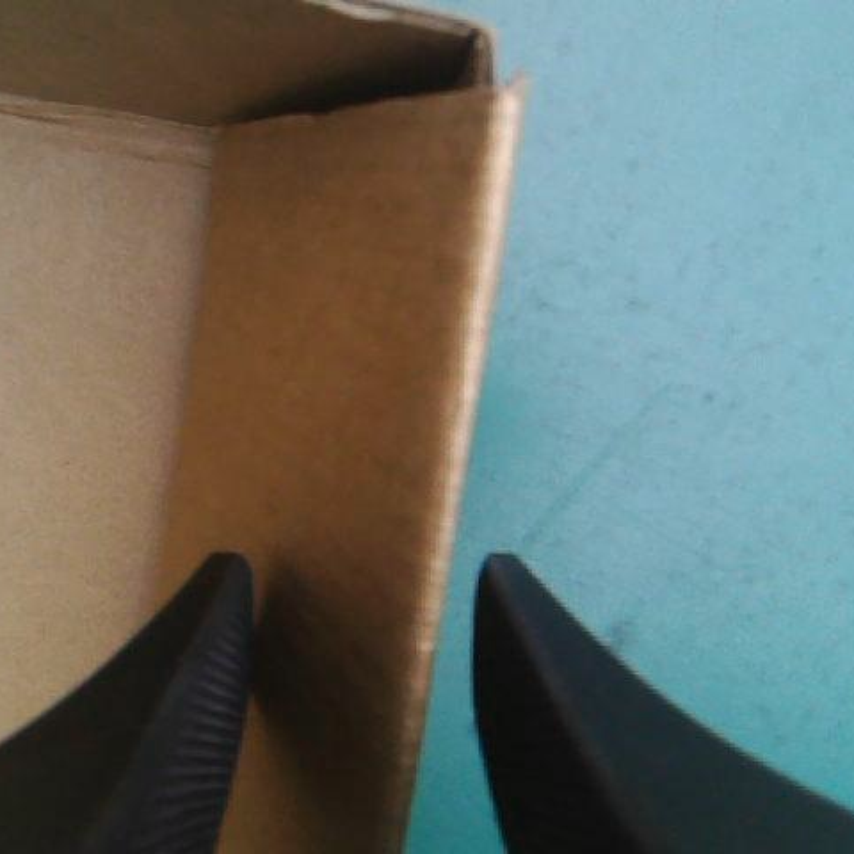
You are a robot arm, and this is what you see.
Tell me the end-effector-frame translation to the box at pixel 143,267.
45 millimetres to the left, 31 millimetres up, 77 millimetres forward
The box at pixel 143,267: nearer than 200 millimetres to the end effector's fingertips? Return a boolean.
true
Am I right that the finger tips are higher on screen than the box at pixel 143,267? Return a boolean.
false
